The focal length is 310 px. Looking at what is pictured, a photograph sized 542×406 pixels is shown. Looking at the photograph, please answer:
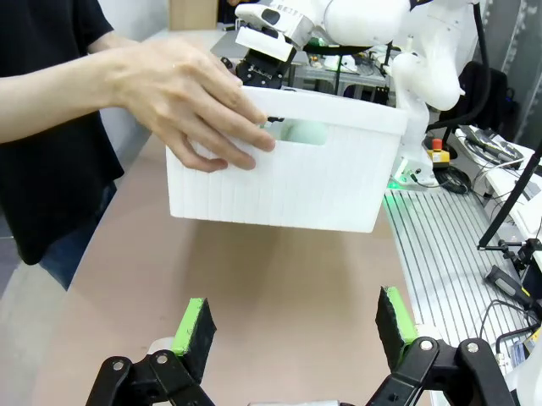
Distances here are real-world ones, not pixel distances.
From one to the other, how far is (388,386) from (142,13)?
3015 millimetres

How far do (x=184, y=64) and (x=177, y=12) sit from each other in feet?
8.224

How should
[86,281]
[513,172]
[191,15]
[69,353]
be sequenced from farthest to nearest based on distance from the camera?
[191,15]
[513,172]
[86,281]
[69,353]

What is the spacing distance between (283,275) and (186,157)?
0.317 metres

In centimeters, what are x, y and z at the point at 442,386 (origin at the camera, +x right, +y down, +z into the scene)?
(6.3, 6.6, 8.8)

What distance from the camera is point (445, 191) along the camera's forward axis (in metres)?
0.978

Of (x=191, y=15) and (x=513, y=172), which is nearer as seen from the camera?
(x=513, y=172)

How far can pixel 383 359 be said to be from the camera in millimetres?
414

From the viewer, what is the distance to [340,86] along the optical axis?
1.962 meters

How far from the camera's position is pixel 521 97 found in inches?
96.75

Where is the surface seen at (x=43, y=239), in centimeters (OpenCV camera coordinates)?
(-49.2, 6.7, 53.2)

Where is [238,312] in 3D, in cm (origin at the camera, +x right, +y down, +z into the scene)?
(-5.2, 16.2, 46.0)

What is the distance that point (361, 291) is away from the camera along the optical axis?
505 mm

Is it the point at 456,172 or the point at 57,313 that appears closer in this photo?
the point at 456,172

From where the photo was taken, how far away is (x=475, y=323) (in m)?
0.603

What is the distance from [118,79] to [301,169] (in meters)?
0.215

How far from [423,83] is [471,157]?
47.1 centimetres

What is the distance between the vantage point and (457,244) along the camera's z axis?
0.795 m

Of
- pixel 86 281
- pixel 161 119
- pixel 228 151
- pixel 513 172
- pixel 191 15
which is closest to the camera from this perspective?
pixel 161 119

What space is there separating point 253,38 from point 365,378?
20.47 inches

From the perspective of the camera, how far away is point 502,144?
1.065m

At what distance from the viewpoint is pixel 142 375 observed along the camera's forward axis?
0.090m

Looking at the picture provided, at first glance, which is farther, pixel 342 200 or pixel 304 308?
pixel 304 308
